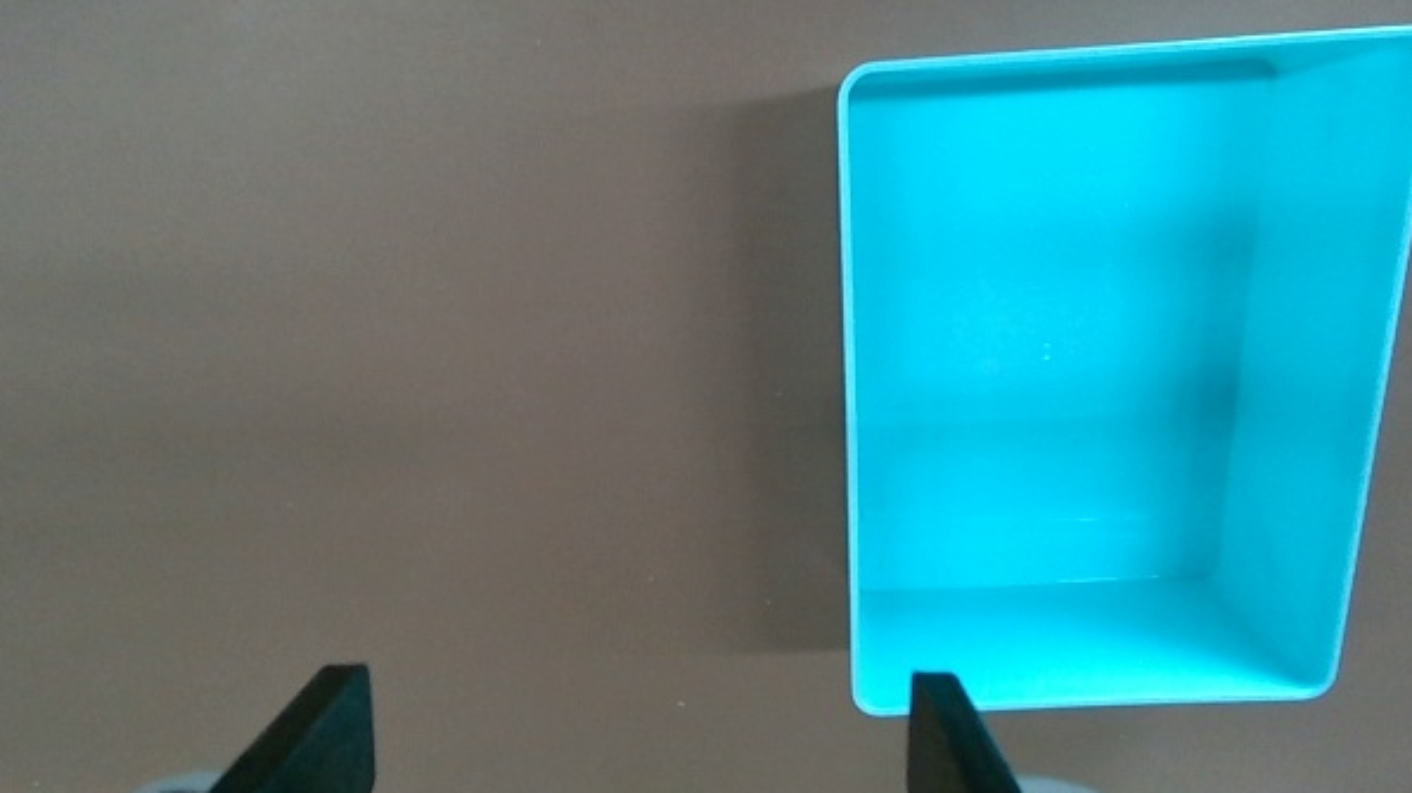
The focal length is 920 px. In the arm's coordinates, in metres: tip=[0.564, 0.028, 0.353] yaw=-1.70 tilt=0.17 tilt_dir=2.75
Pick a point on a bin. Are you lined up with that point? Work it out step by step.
Bin: pixel (1133, 370)
Going straight down, the gripper lands at: (712, 285)
Error right in the picture ≈ 0.236 m
Error up in the picture ≈ -0.049 m
Picture right, in the arm's axes = (cos(yaw), sin(yaw)) = (cos(-1.70), sin(-1.70)) = (-0.129, -0.992)
Picture up, in the arm's axes = (-sin(yaw), cos(yaw)) = (0.992, -0.129)
Move = error right × picture right + error up × picture up = 0.236 × (-0.129, -0.992) + (-0.049) × (0.992, -0.129) = (-0.079, -0.228) m
New position = tip + move = (0.564, 0.028) + (-0.079, -0.228) = (0.485, -0.200) m
Distance to move = √((-0.079)² + (-0.228)²) = 0.241 m
Lined up (within 0.02 m)? 0.241 ≥ 0.02, so no
